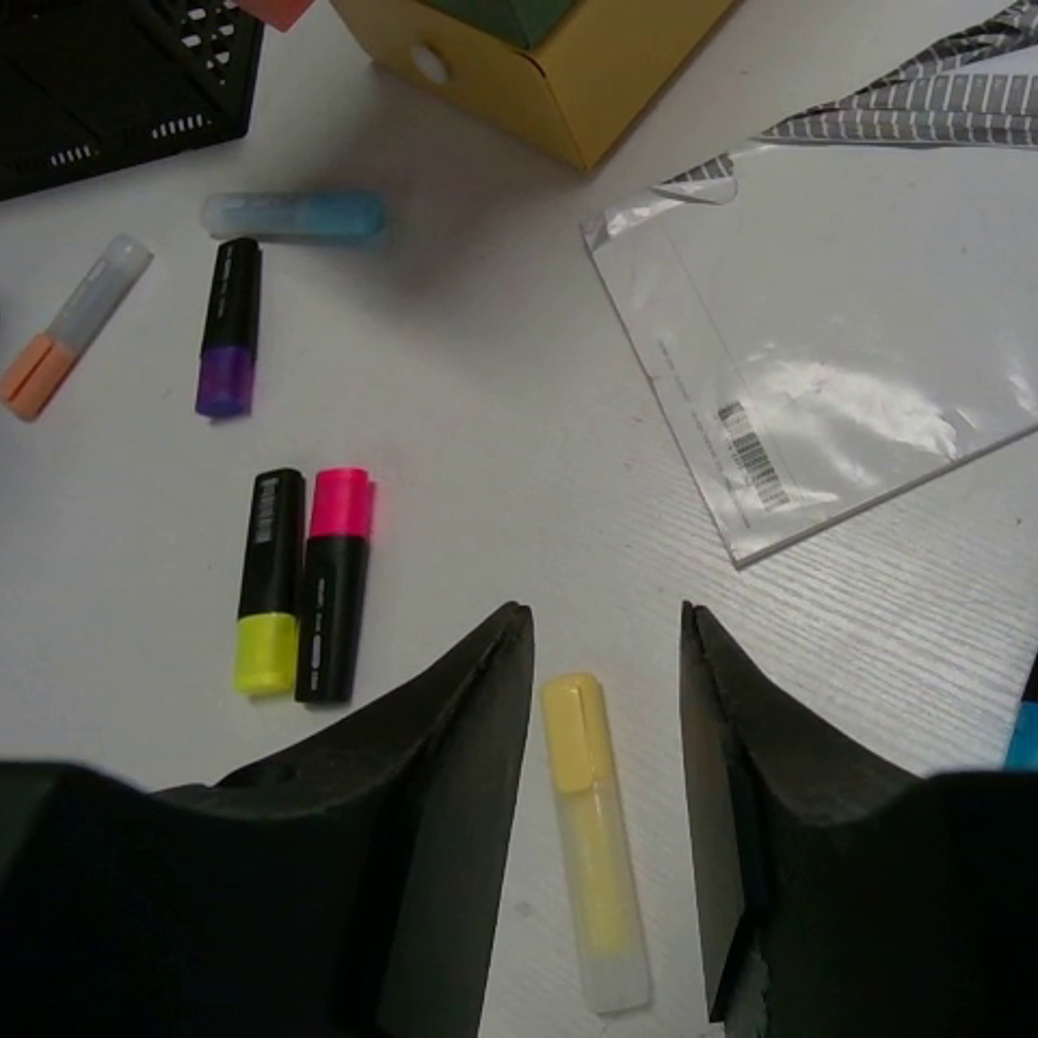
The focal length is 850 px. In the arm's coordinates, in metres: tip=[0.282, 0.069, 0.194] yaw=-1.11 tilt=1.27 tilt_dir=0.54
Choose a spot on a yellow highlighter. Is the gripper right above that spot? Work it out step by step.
Yellow highlighter: pixel (608, 930)
Going straight down, the gripper lands at: (748, 750)
Gap right in the image ≈ -0.051 m
Gap up in the image ≈ -0.062 m
Image right, in the arm's axes = (cos(yaw), sin(yaw)) = (cos(-1.11), sin(-1.11)) = (0.445, -0.896)
Image up, in the arm's axes = (-sin(yaw), cos(yaw)) = (0.896, 0.445)
Move = gap right × image right + gap up × image up = -0.051 × (0.445, -0.896) + (-0.062) × (0.896, 0.445) = (-0.078, 0.018) m
Goal = tip + move = (0.282, 0.069) + (-0.078, 0.018) = (0.204, 0.087) m
Distance to move = √((-0.078)² + 0.018²) = 0.080 m
Lined up (within 0.02 m)? 0.080 ≥ 0.02, so no
